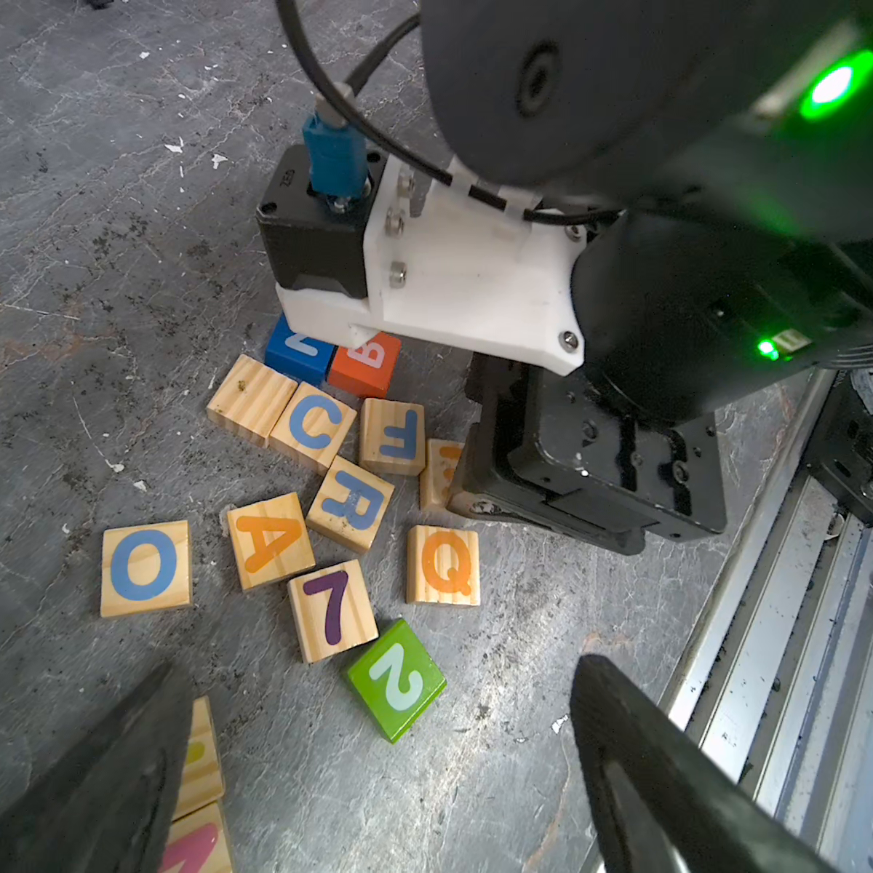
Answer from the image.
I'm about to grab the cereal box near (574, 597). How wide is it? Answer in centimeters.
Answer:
This image doesn't seem to have a cereal box in it.
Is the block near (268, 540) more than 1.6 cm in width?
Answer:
yep
